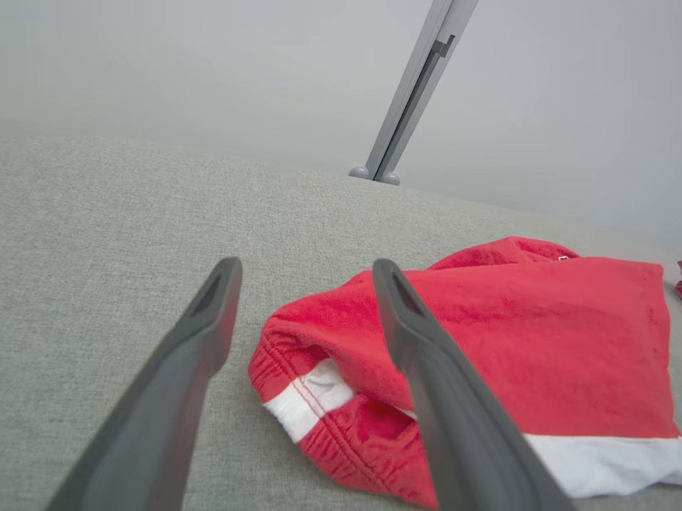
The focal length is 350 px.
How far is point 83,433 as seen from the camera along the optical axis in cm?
14.3

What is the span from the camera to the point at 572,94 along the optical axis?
66.8cm

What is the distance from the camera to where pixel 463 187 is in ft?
2.599

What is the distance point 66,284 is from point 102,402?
3.11 inches

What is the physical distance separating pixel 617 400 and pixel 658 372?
0.168 ft

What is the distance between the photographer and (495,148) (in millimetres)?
732

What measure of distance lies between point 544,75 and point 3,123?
798 mm

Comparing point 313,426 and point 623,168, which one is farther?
point 623,168

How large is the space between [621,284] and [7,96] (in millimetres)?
862

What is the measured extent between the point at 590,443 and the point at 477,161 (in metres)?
0.655

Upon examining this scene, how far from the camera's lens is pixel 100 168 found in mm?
282

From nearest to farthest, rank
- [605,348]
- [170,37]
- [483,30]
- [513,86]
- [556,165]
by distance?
[605,348], [170,37], [483,30], [513,86], [556,165]

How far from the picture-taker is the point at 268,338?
0.165m

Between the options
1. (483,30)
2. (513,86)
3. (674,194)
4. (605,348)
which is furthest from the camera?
(674,194)

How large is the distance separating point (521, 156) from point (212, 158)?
66.3 centimetres

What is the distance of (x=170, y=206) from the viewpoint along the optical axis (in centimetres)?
26.7

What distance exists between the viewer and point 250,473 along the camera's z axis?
0.506 ft

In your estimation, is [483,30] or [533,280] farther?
[483,30]

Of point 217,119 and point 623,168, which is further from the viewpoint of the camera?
point 623,168

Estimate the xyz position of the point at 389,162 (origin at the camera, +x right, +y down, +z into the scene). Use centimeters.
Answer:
(10.1, -19.5, 72.9)

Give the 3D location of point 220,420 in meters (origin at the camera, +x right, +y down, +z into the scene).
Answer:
(-0.058, 0.079, 0.165)

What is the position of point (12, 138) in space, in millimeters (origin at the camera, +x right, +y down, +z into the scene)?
(-292, -104, 280)

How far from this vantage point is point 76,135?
31.2 centimetres
